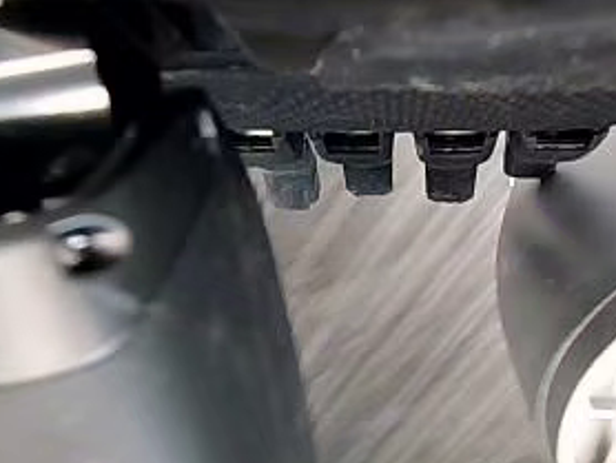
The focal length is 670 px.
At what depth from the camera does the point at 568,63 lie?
0.061 metres

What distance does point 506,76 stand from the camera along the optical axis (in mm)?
64

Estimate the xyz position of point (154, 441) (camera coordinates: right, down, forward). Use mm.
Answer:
(-13, 18, 57)

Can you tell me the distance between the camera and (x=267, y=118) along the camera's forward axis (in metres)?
0.087

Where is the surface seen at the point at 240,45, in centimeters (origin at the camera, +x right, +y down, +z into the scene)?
(-0.6, -1.6, 6.5)

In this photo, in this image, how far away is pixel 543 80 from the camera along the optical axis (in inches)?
2.58

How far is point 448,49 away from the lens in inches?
2.38

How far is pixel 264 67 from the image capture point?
0.068 meters

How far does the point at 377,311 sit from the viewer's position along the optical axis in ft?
2.216

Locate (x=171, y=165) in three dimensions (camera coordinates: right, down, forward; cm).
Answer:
(-1.1, -0.5, 6.0)

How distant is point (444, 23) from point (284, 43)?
14mm

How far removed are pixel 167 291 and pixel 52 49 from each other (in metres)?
0.021

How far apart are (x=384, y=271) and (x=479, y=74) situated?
60.5 centimetres

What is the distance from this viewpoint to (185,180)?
0.202 feet

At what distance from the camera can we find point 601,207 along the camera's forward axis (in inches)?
6.07

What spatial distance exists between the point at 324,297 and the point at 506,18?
645mm

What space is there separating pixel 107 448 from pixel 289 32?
3.8cm
